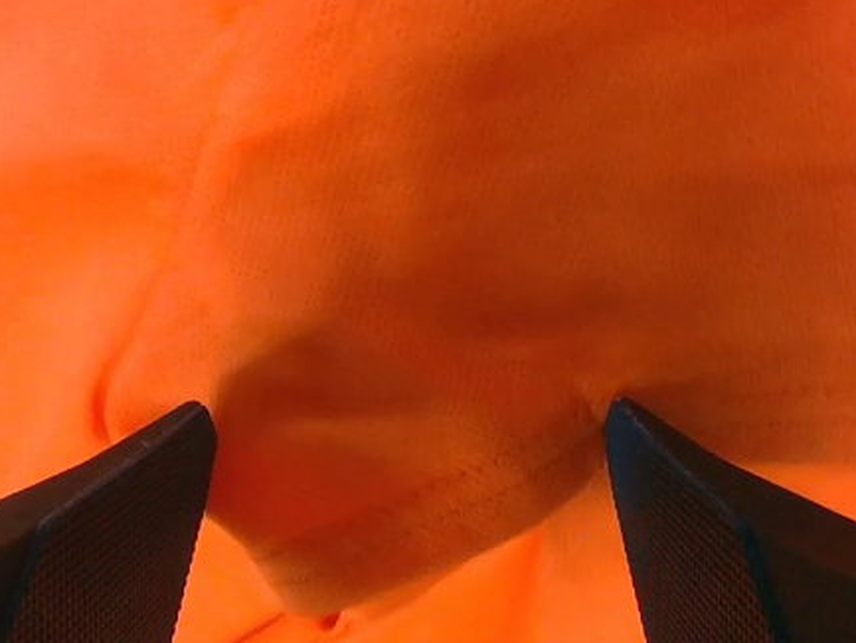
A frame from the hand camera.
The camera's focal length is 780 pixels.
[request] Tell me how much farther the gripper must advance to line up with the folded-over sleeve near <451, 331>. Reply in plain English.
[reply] Measured along the approach axis, the fingertips are short of the folded-over sleeve near <451, 331> by 6 mm.
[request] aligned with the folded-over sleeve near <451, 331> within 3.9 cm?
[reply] yes
